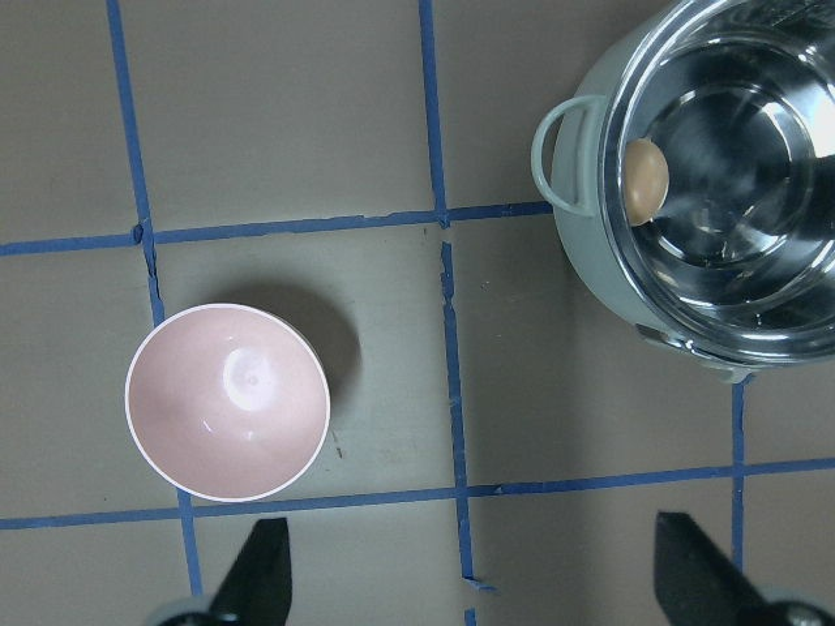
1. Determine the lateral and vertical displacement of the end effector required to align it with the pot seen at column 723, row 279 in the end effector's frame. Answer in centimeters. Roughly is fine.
You'd move 21 centimeters to the right and 5 centimeters up.
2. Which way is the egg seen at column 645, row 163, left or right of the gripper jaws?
Pretty sure it's right.
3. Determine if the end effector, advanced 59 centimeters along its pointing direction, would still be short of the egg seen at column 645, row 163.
no
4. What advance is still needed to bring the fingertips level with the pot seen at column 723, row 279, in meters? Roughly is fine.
That'd be 0.30 meters.
